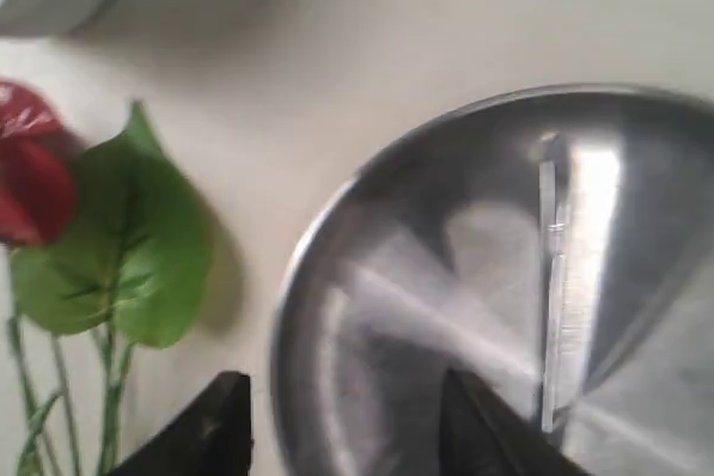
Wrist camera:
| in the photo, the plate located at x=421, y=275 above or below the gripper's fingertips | above |
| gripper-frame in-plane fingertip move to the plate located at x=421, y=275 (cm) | 3.2 right and 2.0 down |
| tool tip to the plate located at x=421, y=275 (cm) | 13.0 |
